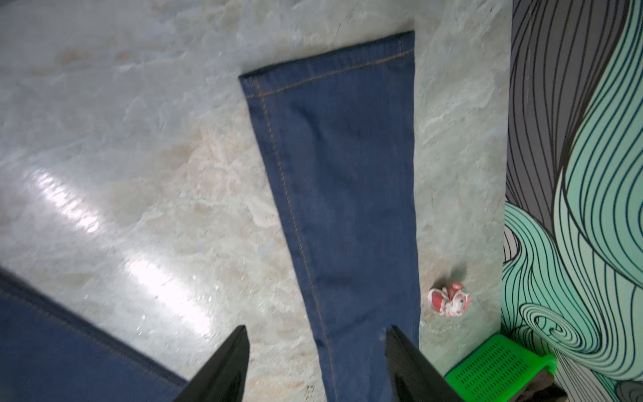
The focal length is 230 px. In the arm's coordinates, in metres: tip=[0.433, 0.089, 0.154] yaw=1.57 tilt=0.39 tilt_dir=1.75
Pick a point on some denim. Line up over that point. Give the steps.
Denim: at (331, 104)
Where the gripper would land: (257, 206)
Gap right in the image: about 0.074 m
Gap up in the image: about 0.084 m
Image right, in the arm's axes = (cos(yaw), sin(yaw)) = (cos(1.57), sin(1.57)) = (0.001, 1.000)
Image up, in the arm's axes = (-sin(yaw), cos(yaw)) = (-1.000, 0.001)
Move = gap right * image right + gap up * image up = 0.074 * (0.001, 1.000) + 0.084 * (-1.000, 0.001) = (-0.084, 0.074) m
Target = tip + move = (0.433, 0.089) + (-0.084, 0.074) = (0.349, 0.163) m
Length of the move = sqrt((-0.084)^2 + 0.074^2) = 0.112 m
Lined up to begin with (within 0.02 m)? 0.112 >= 0.02, so no
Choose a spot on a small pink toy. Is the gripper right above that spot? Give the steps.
Small pink toy: at (449, 300)
Where the gripper would land: (257, 206)
Gap right in the image: about 0.279 m
Gap up in the image: about -0.186 m
Image right, in the arm's axes = (cos(yaw), sin(yaw)) = (cos(1.57), sin(1.57)) = (0.001, 1.000)
Image up, in the arm's axes = (-sin(yaw), cos(yaw)) = (-1.000, 0.001)
Move = gap right * image right + gap up * image up = 0.279 * (0.001, 1.000) + (-0.186) * (-1.000, 0.001) = (0.186, 0.279) m
Target = tip + move = (0.433, 0.089) + (0.186, 0.279) = (0.619, 0.368) m
Length of the move = sqrt(0.186^2 + 0.279^2) = 0.335 m
Lined up (within 0.02 m)? 0.335 >= 0.02, so no
